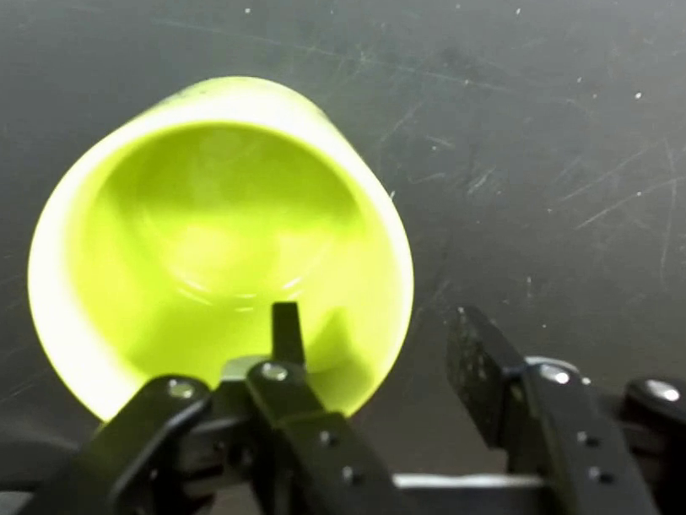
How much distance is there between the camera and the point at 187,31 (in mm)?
205

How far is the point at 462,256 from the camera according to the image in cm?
24.5

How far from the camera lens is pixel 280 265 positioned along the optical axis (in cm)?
21.5

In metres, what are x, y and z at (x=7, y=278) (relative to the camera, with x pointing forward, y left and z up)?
(0.228, 0.130, -0.008)

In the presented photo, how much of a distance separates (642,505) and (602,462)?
0.41 inches

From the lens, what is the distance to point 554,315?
25.9cm

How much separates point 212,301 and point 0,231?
8.9 cm

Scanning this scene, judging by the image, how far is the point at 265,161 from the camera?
8.18 inches

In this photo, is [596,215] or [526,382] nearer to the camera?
[526,382]

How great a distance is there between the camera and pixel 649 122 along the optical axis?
0.771ft

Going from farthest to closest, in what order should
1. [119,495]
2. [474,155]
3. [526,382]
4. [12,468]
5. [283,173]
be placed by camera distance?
[12,468] > [474,155] > [283,173] > [526,382] > [119,495]

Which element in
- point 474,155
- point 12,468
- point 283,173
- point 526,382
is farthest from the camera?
point 12,468

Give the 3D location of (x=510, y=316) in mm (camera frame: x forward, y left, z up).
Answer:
(257, -66, -24)

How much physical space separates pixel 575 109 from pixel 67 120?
178 mm

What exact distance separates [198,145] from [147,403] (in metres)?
0.114

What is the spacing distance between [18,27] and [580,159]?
0.201 metres

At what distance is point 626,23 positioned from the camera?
0.222 metres

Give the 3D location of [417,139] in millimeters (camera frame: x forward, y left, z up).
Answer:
(227, -26, 42)

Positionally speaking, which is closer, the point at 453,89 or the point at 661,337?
the point at 453,89

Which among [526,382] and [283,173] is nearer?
[526,382]

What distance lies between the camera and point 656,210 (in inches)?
9.74

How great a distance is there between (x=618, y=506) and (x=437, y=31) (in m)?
0.170

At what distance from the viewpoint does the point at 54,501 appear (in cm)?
8.3
